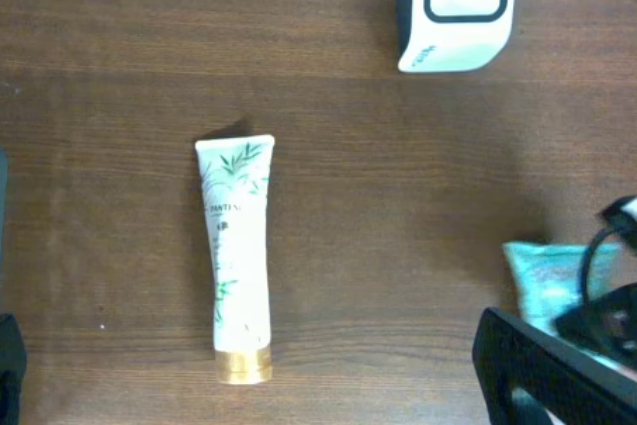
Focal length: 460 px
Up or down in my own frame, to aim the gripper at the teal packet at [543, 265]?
It's down in the gripper's frame.
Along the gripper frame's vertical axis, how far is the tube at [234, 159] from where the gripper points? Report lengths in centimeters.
It's 9.7 cm down.
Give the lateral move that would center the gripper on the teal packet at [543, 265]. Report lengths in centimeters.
I'd say 25.3 cm right.
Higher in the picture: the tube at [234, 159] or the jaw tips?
In the picture, the tube at [234, 159] appears higher than the jaw tips.
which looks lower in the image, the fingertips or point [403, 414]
Point [403, 414] is lower in the image.
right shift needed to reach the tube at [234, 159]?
no
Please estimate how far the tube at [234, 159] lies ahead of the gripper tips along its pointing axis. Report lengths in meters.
Roughly 0.305 m.
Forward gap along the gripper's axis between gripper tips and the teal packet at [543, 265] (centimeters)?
It's 25.0 cm.
